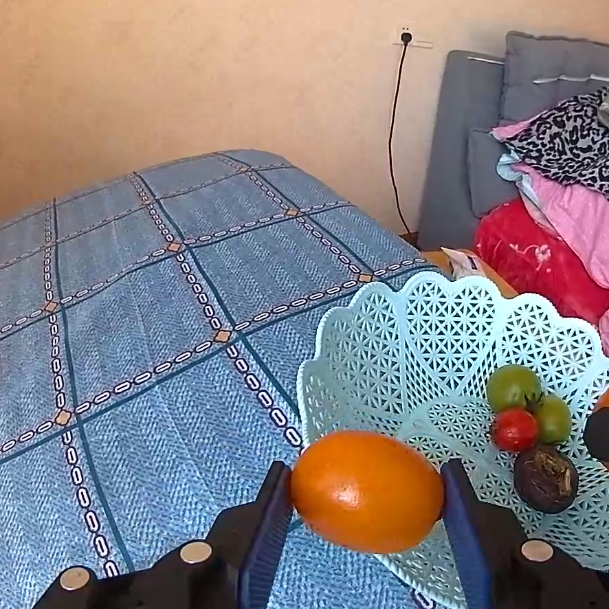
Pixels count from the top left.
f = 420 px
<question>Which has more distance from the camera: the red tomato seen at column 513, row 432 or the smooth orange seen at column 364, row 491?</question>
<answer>The more distant is the red tomato.</answer>
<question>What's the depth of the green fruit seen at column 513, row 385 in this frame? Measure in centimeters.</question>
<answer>About 24.3 centimeters from the camera.</answer>
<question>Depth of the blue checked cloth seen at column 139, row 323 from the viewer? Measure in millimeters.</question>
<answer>About 286 millimeters from the camera.</answer>
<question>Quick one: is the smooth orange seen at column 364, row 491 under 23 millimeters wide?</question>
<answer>No.</answer>
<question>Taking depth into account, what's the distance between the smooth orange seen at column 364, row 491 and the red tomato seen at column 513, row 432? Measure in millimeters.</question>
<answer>Straight line: 147 millimeters.</answer>
